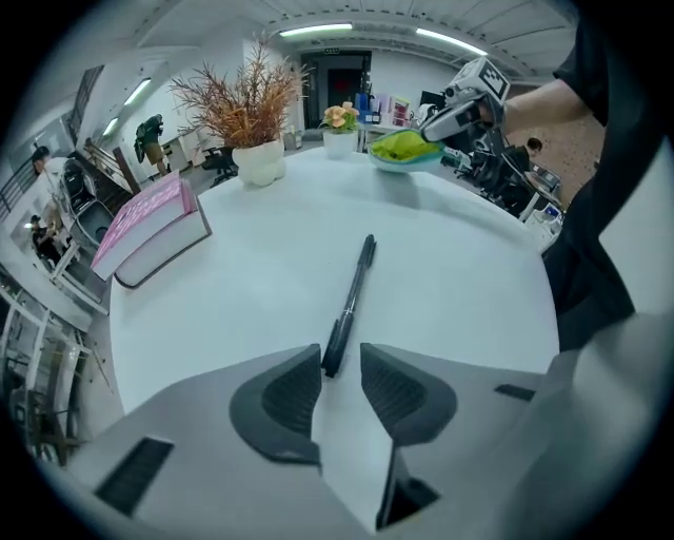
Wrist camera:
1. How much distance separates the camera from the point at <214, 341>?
4.4 inches.
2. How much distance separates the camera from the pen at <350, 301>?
5.2 inches.
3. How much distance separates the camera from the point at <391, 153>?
9.3 inches.
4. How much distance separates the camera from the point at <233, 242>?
7.4 inches.
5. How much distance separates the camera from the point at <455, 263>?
6.7 inches.
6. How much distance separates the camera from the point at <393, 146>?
9.0 inches.
